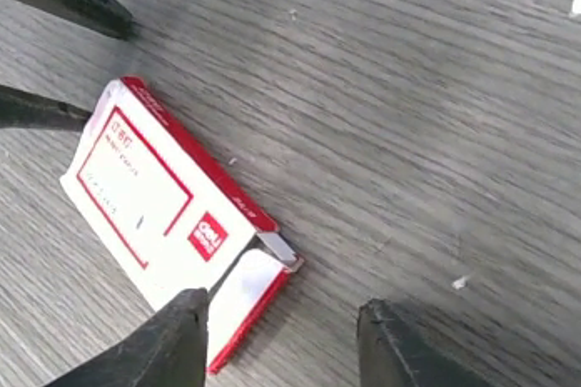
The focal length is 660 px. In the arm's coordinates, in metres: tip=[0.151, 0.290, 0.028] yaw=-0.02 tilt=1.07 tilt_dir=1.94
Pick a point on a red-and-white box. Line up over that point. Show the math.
Red-and-white box: at (181, 226)
Spot straight below the gripper: (314, 309)
Offset right in the picture ≈ -0.032 m
Offset up in the picture ≈ 0.020 m
Picture right, in the arm's axes = (cos(yaw), sin(yaw)) = (cos(-0.02), sin(-0.02)) = (1.000, -0.020)
Picture up, in the arm's axes = (-sin(yaw), cos(yaw)) = (0.020, 1.000)
Move = offset right × picture right + offset up × picture up = -0.032 × (1.000, -0.020) + 0.020 × (0.020, 1.000) = (-0.032, 0.021) m
Goal = tip + move = (0.151, 0.290) + (-0.032, 0.021) = (0.119, 0.311) m
Length of the move = √((-0.032)² + 0.021²) = 0.038 m
Lined up to begin with (within 0.02 m)? 0.038 ≥ 0.02, so no
